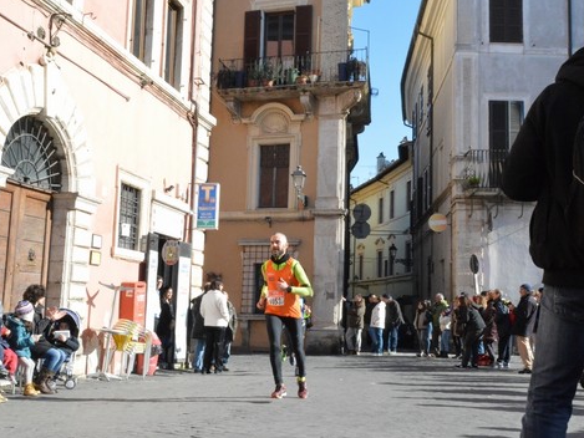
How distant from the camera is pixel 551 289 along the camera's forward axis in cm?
307

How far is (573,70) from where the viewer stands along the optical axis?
3051 millimetres

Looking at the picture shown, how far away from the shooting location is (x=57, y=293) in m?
12.1

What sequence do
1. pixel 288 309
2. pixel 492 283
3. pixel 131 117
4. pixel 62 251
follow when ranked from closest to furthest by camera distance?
pixel 288 309 < pixel 62 251 < pixel 131 117 < pixel 492 283

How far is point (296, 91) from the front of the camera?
2682 centimetres

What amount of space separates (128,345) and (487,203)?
16345 millimetres

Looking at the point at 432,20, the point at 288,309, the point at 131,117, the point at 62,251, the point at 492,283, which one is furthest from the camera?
the point at 432,20

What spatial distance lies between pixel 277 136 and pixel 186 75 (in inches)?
410

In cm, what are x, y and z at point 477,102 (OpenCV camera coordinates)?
(614, -385, 2702)

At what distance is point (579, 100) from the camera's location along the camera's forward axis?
3.02 meters

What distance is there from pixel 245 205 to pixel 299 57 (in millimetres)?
5277

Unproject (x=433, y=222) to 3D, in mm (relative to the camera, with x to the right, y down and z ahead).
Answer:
(4710, 104, 27033)

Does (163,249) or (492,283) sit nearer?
(163,249)

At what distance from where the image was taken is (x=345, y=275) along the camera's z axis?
1273 inches

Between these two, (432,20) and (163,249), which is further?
(432,20)

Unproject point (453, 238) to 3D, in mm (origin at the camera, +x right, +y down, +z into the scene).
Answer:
(5362, 640, 26990)

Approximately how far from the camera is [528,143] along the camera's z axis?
122 inches

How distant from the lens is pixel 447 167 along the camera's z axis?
94.9 feet

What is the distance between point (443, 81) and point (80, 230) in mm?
20979

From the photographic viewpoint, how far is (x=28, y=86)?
36.4ft

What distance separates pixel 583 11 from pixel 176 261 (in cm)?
1854

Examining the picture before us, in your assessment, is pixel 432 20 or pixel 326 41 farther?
pixel 432 20

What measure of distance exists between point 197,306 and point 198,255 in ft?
7.34
